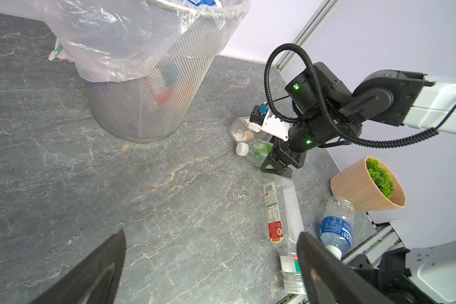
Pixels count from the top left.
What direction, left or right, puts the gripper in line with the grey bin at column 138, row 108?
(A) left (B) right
A
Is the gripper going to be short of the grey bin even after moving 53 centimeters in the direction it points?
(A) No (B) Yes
A
